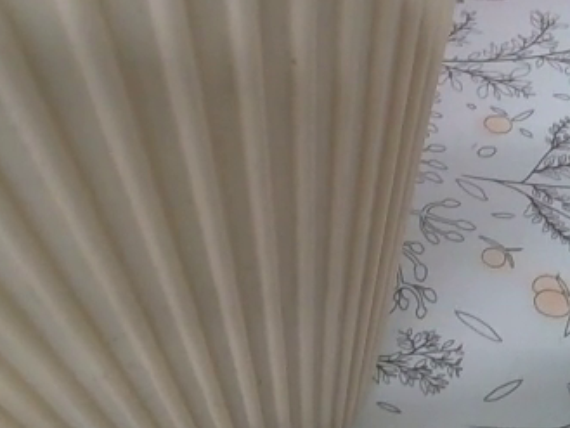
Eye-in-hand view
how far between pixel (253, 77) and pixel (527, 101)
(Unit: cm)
Around 17.9cm.

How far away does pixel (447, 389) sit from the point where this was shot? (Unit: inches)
Somewhere near 6.3in.

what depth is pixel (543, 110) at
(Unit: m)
Somewhere near 0.222m.

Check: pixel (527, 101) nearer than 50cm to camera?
Yes.

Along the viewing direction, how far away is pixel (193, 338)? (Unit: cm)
I'd estimate 9.3cm.

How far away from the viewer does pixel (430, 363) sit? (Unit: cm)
The camera is 16.6cm from pixel (430, 363).

